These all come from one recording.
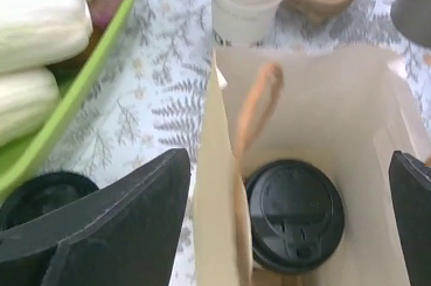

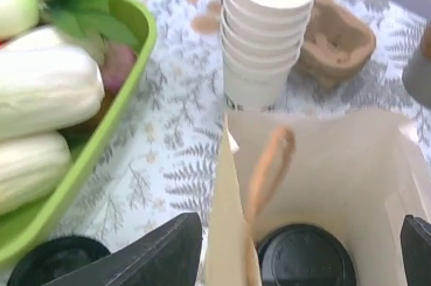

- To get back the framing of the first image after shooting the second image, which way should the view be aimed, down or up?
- down
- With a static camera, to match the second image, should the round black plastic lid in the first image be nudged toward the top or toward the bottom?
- toward the bottom
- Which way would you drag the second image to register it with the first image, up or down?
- up
